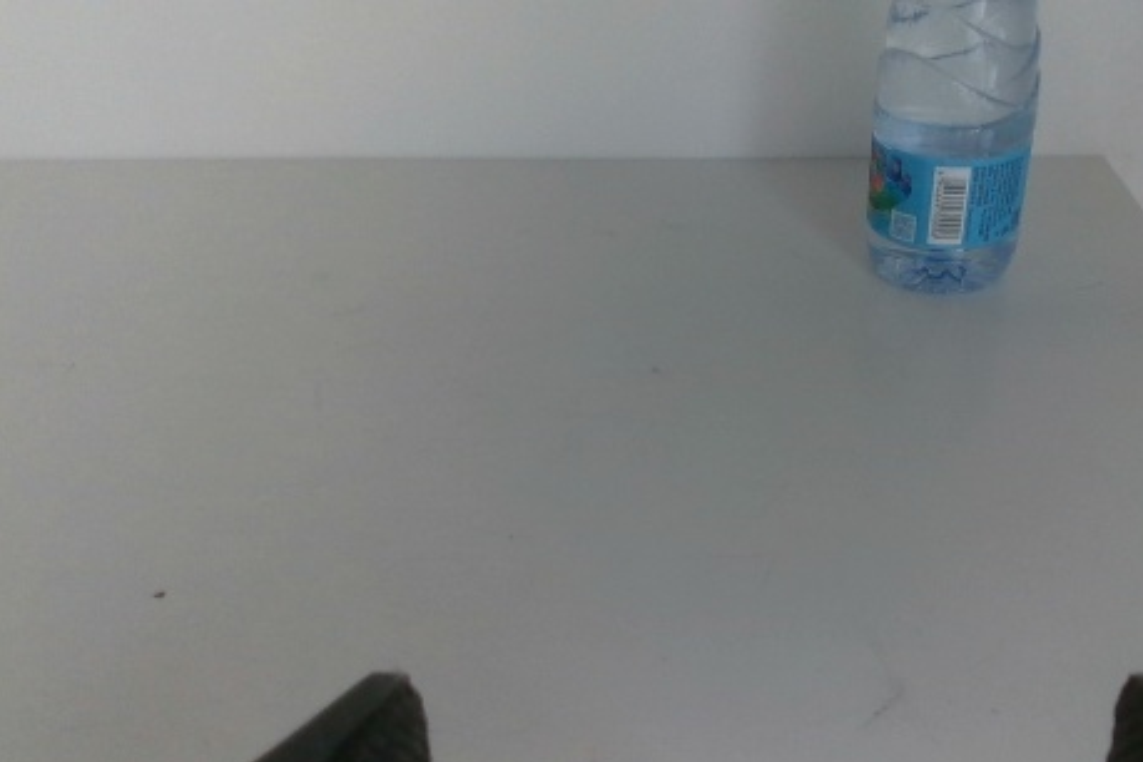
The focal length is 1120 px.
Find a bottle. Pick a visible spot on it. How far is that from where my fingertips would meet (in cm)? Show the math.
Where the fingertips would meet: pixel (774, 747), depth ≈ 11.9 cm
Bottle: pixel (957, 63), depth ≈ 42.5 cm
Forward = object depth − fingertip depth = 42.5 − 11.9 = 30.6 cm
Right of the fingertips ≈ 8.6 cm
Down from the fingertips ≈ -17.6 cm
Total distance = √(forward² + right² + down²) = √(30.6² + 8.6² + (-17.6)²) = 36.3 cm
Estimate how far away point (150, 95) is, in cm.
59.0
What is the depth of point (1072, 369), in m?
0.45
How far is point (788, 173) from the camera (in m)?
0.61
